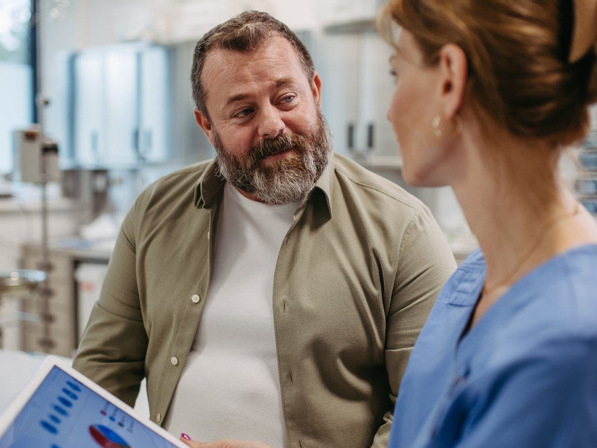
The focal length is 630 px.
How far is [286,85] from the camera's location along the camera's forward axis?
4.28ft

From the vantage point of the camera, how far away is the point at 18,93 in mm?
4268

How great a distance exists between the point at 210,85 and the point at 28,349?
3203 millimetres

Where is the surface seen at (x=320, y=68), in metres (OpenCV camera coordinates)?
(0.12, -0.84, 3.41)

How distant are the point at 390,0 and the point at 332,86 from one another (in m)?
2.68

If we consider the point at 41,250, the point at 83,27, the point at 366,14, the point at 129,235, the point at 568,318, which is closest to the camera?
the point at 568,318

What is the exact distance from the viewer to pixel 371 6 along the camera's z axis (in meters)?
3.29

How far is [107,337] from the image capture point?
4.48 ft

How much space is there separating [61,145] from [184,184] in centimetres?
328

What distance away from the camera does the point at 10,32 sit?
4186mm

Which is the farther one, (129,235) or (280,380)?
(129,235)

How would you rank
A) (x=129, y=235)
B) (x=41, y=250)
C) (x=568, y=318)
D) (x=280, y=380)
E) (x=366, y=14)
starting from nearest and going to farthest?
1. (x=568, y=318)
2. (x=280, y=380)
3. (x=129, y=235)
4. (x=366, y=14)
5. (x=41, y=250)

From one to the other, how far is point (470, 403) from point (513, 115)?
0.30 meters

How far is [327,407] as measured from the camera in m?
1.19

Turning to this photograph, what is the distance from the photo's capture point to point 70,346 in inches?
148

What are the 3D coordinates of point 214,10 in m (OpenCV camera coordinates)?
(-0.50, -1.28, 3.73)

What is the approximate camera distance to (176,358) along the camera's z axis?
1276 millimetres

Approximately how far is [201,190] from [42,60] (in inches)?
140

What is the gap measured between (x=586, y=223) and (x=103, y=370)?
1.04 m

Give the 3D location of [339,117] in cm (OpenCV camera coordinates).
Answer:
(22, -58, 342)

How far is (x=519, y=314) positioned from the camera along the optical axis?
0.64 meters

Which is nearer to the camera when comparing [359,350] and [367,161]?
[359,350]
